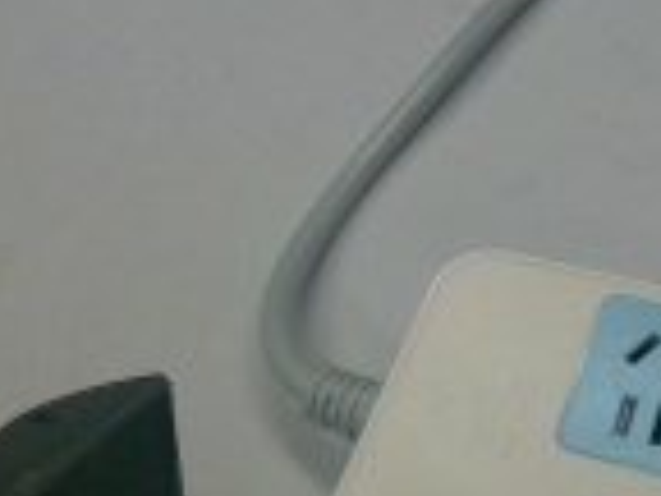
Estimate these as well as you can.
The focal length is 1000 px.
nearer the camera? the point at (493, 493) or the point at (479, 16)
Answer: the point at (493, 493)
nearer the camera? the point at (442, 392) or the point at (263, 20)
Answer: the point at (442, 392)
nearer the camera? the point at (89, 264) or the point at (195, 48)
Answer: the point at (89, 264)
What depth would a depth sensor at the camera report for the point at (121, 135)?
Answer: 11.1 inches
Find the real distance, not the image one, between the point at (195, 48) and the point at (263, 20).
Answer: 0.8 inches
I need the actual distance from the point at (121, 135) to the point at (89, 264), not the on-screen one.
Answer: 1.6 inches
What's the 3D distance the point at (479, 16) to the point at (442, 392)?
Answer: 5.3 inches
